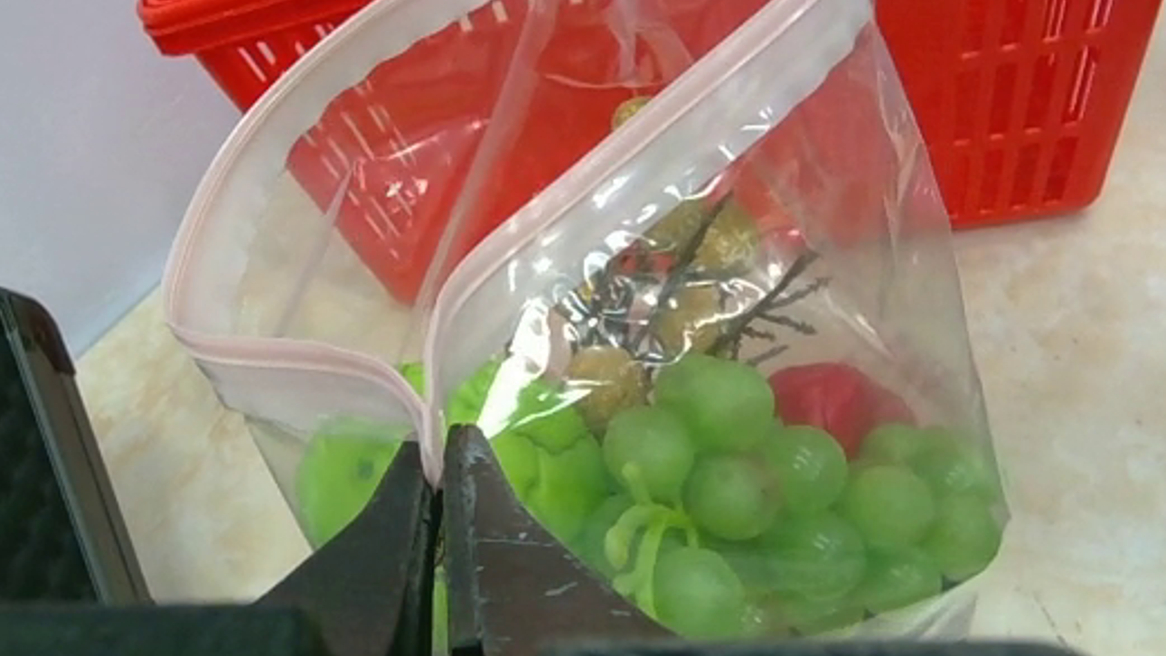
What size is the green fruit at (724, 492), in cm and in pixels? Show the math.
Real span ≈ 1.8 cm
Edge pixels: (709, 457), (744, 538)
Span in the image = √((744 − 709)² + (538 − 457)²) = 88 px
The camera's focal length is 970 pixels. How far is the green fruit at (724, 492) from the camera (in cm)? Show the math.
Distance from the camera = focal length × real span / span in the image = 970 × 1.8 / 88 = 19.8 cm
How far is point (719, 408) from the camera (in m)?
0.182
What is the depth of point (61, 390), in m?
0.448
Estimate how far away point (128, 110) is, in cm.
71.7
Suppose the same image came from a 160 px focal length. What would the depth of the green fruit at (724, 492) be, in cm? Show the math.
Distance from the camera = focal length × real span / span in the image = 160 × 1.8 / 88 = 3.3 cm
